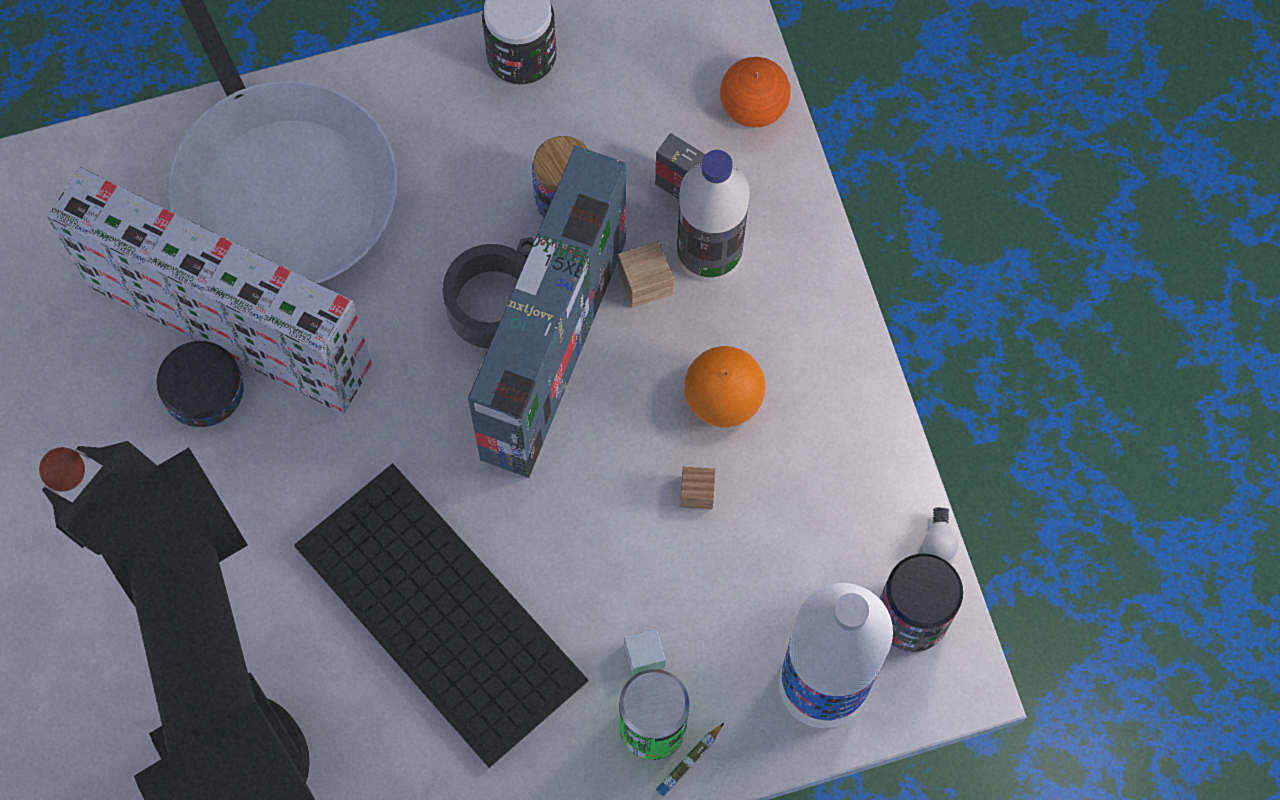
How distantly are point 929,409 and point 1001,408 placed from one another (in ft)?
0.316

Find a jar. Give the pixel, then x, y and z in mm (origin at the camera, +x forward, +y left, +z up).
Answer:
[519, 39], at (2416, 126, 377)

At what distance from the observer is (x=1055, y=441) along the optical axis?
3075 millimetres

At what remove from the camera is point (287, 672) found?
2301mm

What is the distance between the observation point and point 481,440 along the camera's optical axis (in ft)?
7.558

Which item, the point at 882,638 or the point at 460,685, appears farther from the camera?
the point at 460,685

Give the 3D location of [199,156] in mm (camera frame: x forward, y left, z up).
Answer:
(2460, 468, 259)

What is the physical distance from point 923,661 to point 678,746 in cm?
26.1

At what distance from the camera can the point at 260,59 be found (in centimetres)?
325.2

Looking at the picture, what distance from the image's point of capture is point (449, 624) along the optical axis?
7.548 feet

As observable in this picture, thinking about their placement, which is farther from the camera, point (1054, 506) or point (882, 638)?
point (1054, 506)

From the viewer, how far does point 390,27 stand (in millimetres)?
3269

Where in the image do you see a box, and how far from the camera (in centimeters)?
[550, 312], 221.5 centimeters

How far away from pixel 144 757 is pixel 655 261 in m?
0.717

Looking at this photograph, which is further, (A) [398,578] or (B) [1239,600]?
(B) [1239,600]

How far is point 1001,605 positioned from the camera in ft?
9.847

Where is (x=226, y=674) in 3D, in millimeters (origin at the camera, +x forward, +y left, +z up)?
(1854, 331, -220)

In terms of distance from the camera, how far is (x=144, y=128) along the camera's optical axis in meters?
2.494

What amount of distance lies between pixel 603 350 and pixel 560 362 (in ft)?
0.391
